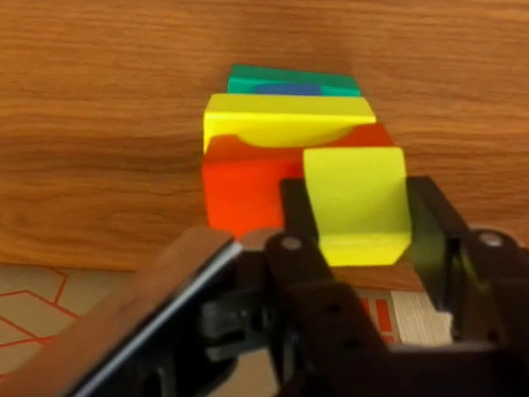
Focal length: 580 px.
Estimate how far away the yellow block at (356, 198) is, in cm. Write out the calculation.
True size ~ 3.5 cm
Endpoints: (352, 147), (363, 265)
Size in the image = sqrt((363 - 352)**2 + (265 - 147)**2) = 119 px
Distance = focal length * true size / size in the image = 580 * 3.5 / 119 = 17.1 cm
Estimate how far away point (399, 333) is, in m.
0.323
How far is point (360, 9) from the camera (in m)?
0.290
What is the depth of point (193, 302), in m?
0.108
